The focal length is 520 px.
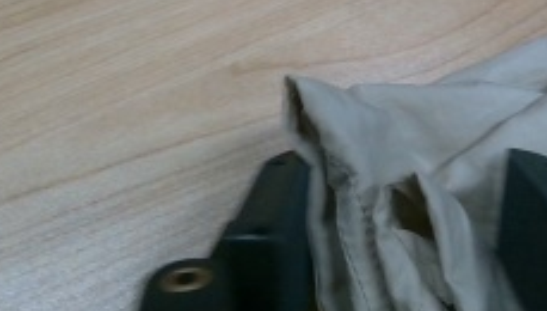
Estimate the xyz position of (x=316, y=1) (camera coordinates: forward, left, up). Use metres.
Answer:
(0.145, -0.012, 0.043)

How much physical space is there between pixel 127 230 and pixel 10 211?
2.4 cm

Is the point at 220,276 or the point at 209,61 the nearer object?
the point at 220,276

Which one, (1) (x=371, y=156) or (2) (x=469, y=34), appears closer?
(1) (x=371, y=156)

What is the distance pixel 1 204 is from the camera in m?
0.116

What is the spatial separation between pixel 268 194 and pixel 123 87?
0.064 metres

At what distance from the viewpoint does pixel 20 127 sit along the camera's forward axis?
12.5cm

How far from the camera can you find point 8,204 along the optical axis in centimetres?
11.6

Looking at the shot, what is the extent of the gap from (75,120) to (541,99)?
10.5 centimetres

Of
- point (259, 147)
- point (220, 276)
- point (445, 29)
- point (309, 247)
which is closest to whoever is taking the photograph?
point (220, 276)

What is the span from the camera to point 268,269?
7.0 cm

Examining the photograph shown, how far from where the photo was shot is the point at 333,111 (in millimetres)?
96

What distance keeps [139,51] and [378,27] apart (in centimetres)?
6.3

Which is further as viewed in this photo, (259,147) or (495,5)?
(495,5)

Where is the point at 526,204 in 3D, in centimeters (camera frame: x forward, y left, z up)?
(7.9, -4.1, -0.8)

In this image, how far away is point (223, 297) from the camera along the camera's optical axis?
0.064m

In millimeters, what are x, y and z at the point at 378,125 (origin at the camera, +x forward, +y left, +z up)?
(100, -21, 6)

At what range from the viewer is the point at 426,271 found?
0.086 metres

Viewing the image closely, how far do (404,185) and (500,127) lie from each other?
1.04 inches

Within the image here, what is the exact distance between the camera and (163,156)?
12.1cm

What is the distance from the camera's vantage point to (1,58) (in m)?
0.134

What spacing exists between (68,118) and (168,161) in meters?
0.026

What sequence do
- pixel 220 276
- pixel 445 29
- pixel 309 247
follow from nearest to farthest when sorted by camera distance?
pixel 220 276 < pixel 309 247 < pixel 445 29
